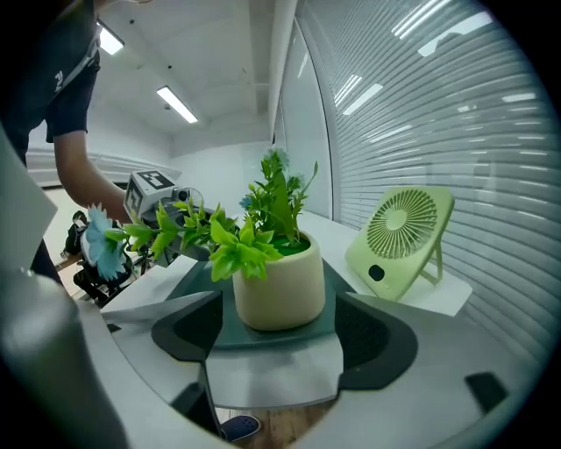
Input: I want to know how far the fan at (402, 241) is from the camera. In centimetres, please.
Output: I'd say 15cm.
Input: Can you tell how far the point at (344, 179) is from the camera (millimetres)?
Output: 551mm, roughly.
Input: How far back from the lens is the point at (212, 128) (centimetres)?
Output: Estimated at 284cm.
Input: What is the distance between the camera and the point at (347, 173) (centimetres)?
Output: That's 52cm.
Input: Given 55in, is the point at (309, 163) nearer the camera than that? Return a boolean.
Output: True
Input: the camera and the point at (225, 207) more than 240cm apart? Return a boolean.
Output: True
